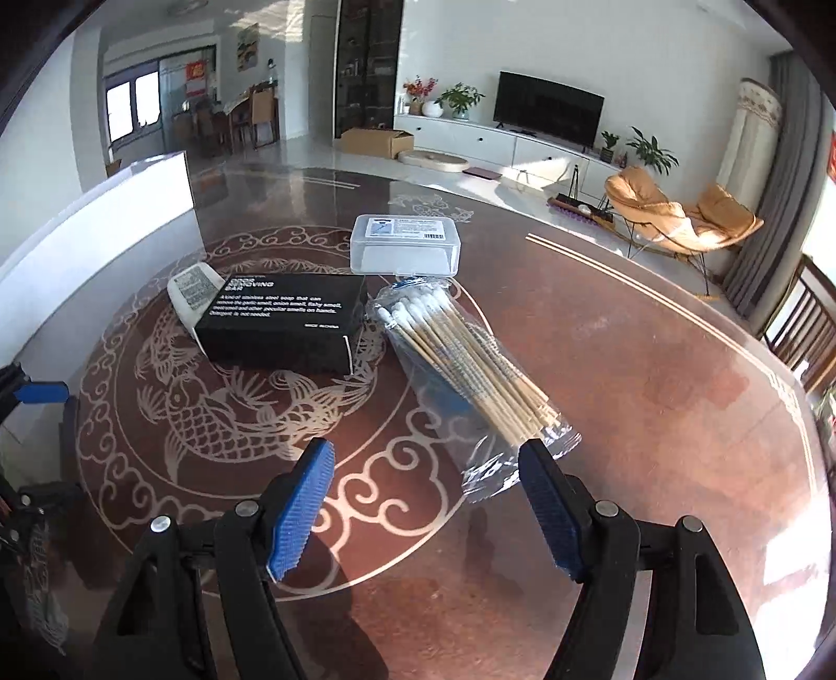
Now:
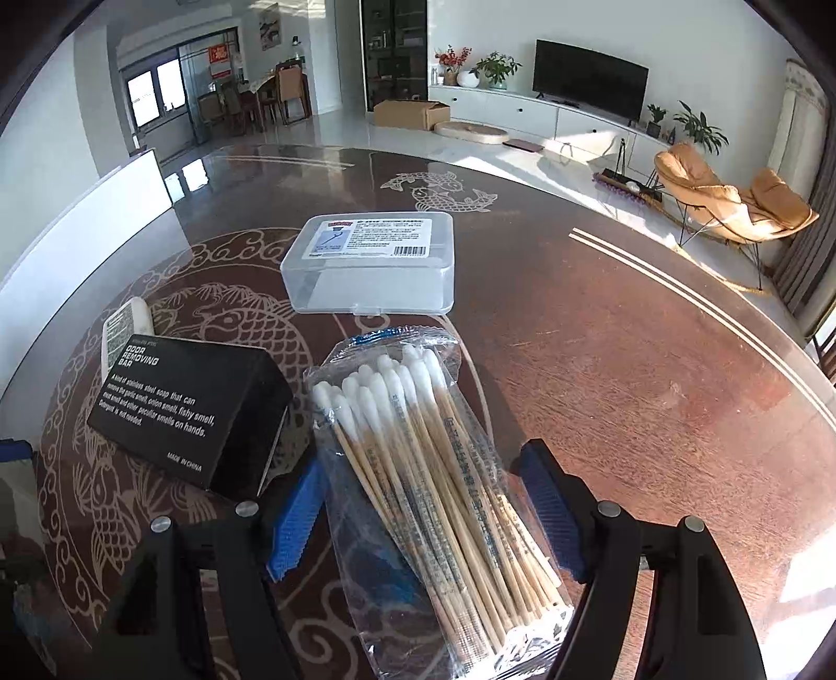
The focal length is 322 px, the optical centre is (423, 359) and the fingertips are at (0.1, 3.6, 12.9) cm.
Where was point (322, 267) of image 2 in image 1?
[379, 242]
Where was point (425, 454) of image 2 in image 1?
[453, 331]
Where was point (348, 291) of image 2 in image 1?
[394, 259]
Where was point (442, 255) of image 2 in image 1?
[453, 239]
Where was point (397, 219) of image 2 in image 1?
[420, 220]
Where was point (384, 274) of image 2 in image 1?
[418, 249]
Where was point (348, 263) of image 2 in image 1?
[395, 241]
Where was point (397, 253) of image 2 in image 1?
[426, 237]
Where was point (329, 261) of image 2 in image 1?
[384, 239]
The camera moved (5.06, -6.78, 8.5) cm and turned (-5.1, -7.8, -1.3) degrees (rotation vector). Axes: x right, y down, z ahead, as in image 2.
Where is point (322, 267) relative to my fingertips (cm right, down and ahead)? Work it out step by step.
Same point in image 1: (379, 242)
Lens distortion: small
With the camera's turn undone = (379, 242) rotated by (5.1, 7.8, 1.3) degrees = (425, 209)
Disparity in x = 425 - 322 = 103 px
Pixels from centre = 425 - 423 = 2 px
Depth = (focal length × move right - pixels from centre × move ahead) / disparity = (322 × 5.06 - 2 × 8.5) / 103 = (1629.32 - 17) / 103 = 1612.32 / 103 = 15.7 cm
Right of the camera ≈ -5.2 cm
Down from the camera ≈ -4.8 cm
From the fingertips = (right, down, depth) - fingertips = (-5.2, -4.8, 15.7) - (0.1, 3.6, 12.9) = (-5.3, -8.4, 2.8) cm
Is that point where the fingertips would close? no
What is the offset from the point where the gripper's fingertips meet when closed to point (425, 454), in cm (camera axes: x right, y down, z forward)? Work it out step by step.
Same point in image 1: (453, 331)
Lens distortion: small
With the camera's turn undone = (453, 331) rotated by (5.1, 7.8, 1.3) degrees = (500, 302)
Disparity in y = 302 - 454 = -152 px
Pixels from centre = 302 - 359 = -57 px
Depth = (focal length × move down - pixels from centre × move ahead) / disparity = (322 × (-6.78) - (-57) × 8.5) / (-152) = (-2183.16 - (-484.5)) / (-152) = -1698.66 / (-152) = 11.2 cm
Right of the camera = (x - centre x) × depth / focal length = (425 - 423) × 11.2 / 322 = 0.1 cm
Down from the camera = (y - centre y) × depth / focal length = (454 - 359) × 11.2 / 322 = 3.3 cm
From the fingertips = (right, down, depth) - fingertips = (0.1, 3.3, 11.2) - (0.1, 3.6, 12.9) = (0.0, -0.3, -1.7) cm
Is that point where the fingertips would close? yes
